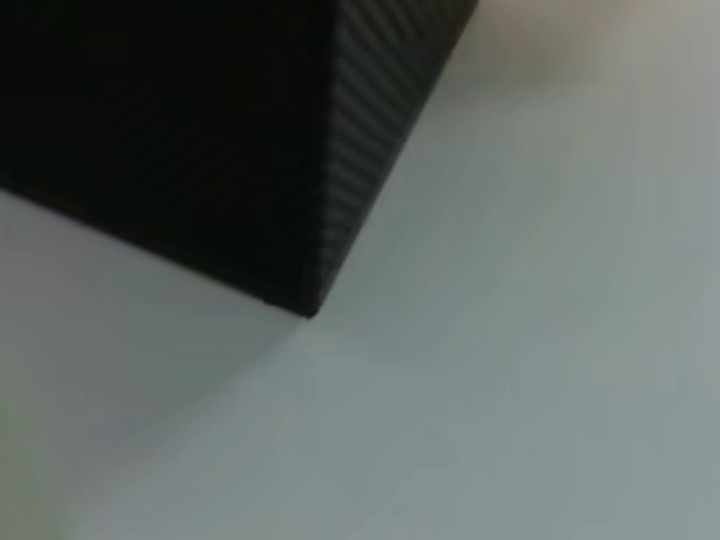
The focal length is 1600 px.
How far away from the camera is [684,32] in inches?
11.21

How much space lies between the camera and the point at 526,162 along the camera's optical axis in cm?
26.9

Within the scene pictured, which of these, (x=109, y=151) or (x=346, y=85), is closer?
(x=346, y=85)

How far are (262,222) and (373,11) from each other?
0.043 m

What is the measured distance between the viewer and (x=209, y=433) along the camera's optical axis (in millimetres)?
242

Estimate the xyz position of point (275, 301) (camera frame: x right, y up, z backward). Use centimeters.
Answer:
(-1.3, -0.5, -25.2)

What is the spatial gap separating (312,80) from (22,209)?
0.261 ft

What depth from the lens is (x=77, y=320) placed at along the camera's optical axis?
250mm

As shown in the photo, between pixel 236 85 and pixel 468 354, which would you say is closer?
pixel 236 85

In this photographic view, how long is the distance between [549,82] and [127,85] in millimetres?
89

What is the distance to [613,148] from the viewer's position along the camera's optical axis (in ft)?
0.892

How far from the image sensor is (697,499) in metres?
0.241

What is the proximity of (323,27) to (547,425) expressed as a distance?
0.084 meters

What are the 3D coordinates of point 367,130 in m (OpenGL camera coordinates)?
(0.001, 0.020, -0.230)

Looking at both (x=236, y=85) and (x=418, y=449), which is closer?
(x=236, y=85)

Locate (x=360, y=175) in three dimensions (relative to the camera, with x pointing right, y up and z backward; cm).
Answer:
(0.0, 1.4, -24.0)

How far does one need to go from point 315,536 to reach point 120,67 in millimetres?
74

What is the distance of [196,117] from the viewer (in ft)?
0.706

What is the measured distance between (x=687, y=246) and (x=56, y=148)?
0.334 feet

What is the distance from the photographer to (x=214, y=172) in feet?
0.740

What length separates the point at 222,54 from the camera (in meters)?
0.200
